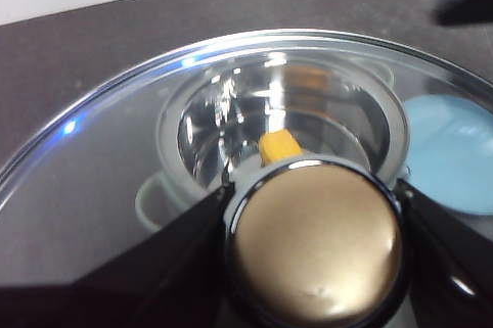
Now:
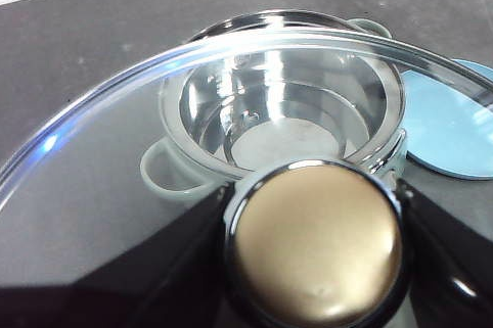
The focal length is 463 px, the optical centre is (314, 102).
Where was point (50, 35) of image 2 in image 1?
[49, 57]
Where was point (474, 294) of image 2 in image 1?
on the gripper
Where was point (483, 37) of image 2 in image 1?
[485, 68]
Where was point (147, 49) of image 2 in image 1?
hidden
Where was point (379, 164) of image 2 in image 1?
hidden
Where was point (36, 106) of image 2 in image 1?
[31, 131]
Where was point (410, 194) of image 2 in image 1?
on the gripper
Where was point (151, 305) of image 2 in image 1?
on the gripper
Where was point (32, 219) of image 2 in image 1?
[22, 251]
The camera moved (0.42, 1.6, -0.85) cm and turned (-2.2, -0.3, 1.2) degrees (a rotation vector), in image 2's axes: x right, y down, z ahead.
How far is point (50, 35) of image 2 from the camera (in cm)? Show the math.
Match in image 1: (49, 57)
Lens distortion: small
Without the rotation = (49, 57) rotated by (2.2, 0.3, -1.2) degrees = (50, 45)
Disparity in y = 45 - 35 = 10 px
Pixels from centre = 45 - 102 = -57 px
Depth = (focal length * move down - pixels from centre * move ahead) / disparity = (463 * 1.6 - (-57) * (-0.85)) / 10 = (740.8 - 48.45) / 10 = 692.35 / 10 = 69.2 cm
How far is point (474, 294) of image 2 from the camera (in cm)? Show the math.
Match in image 1: it moves with the camera, so can't triangulate
Depth by eye ≈ 7.9 cm
